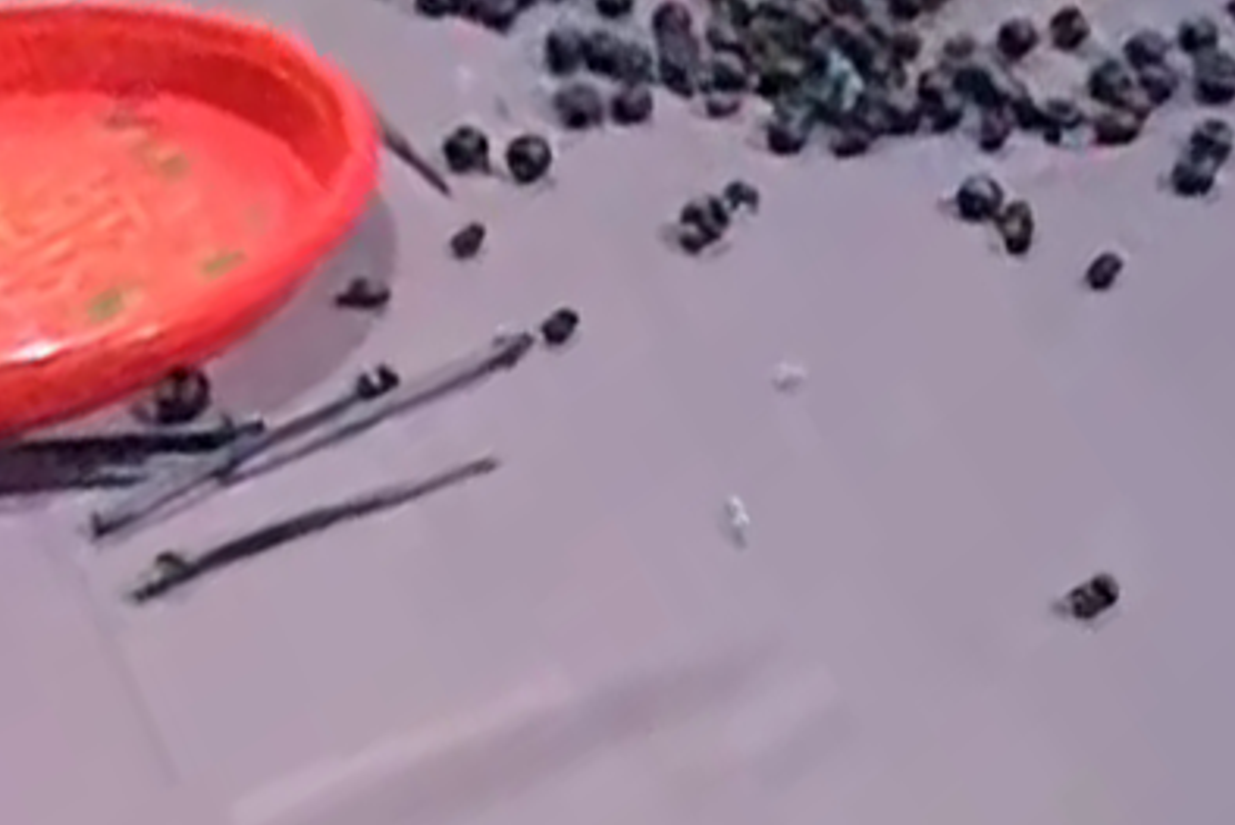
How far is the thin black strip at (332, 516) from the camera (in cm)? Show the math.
Endpoints: (129, 596), (495, 456)
Actual size ≈ 10.5 cm
Apparent size = √((495 - 129)² + (596 - 456)²) = 392 px
Focal length ≈ 2250 px
Depth = focal length · actual size / apparent size = 2250 · 10.5 / 392 = 60.3 cm
